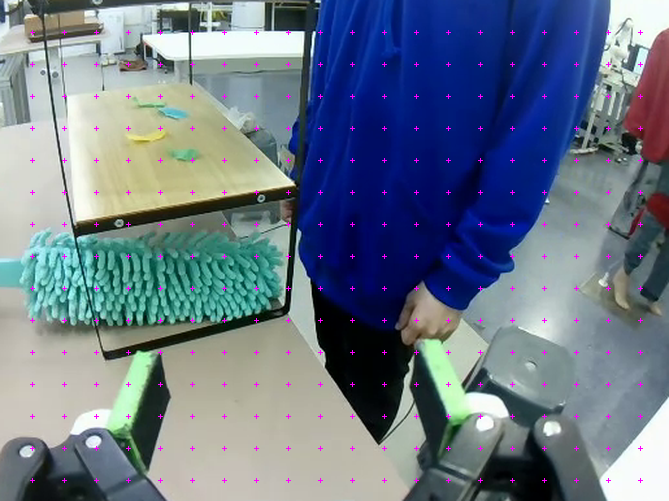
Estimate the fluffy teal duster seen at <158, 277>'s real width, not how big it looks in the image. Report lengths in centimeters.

9.9 cm

